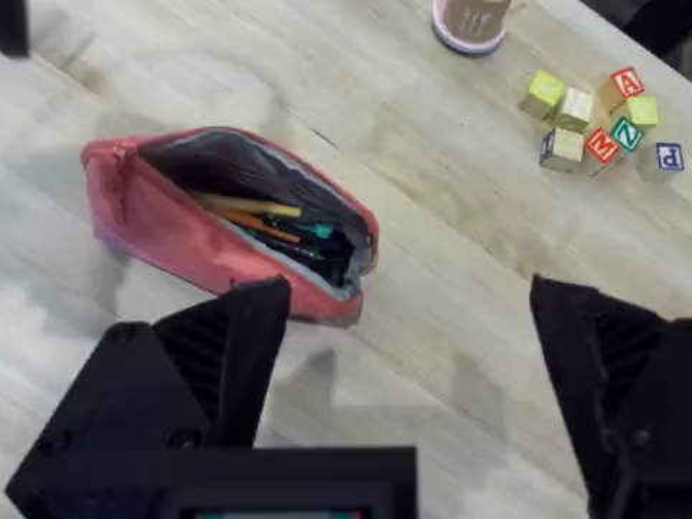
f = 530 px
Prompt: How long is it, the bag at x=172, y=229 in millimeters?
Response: Approximately 226 mm.

